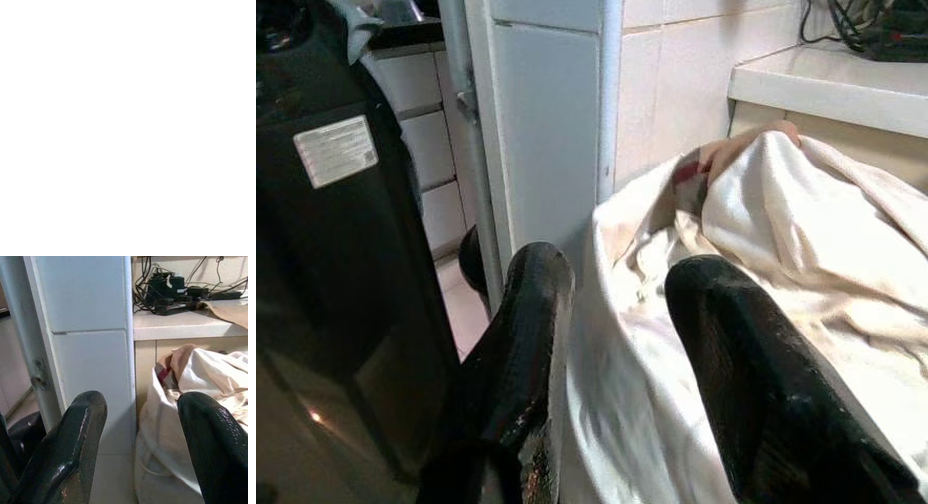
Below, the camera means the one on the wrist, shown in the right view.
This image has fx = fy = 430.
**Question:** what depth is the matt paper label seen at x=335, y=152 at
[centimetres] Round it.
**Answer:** 37 cm

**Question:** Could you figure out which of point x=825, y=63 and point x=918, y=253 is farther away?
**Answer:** Point x=825, y=63

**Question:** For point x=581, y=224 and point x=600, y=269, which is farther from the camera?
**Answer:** Point x=581, y=224

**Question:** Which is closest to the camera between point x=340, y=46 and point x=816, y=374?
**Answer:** Point x=816, y=374

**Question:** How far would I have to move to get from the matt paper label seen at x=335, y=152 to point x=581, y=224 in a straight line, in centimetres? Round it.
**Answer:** 23 cm

